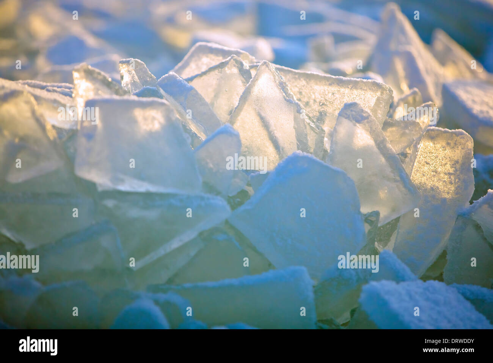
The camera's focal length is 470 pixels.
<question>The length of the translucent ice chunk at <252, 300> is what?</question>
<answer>290 millimetres</answer>
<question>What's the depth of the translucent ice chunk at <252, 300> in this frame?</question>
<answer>829 millimetres</answer>
